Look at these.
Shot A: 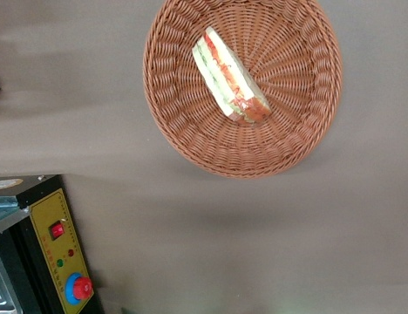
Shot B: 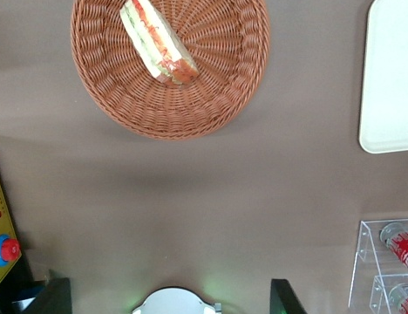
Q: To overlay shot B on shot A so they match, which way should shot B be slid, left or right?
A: right
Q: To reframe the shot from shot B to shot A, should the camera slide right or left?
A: left
